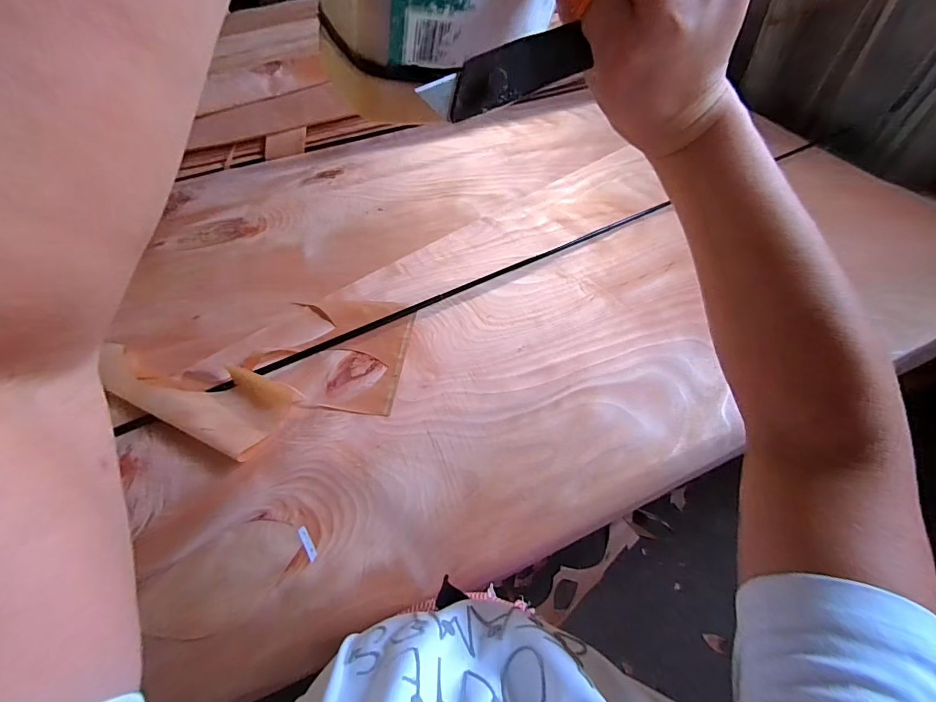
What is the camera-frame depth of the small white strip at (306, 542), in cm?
73.3
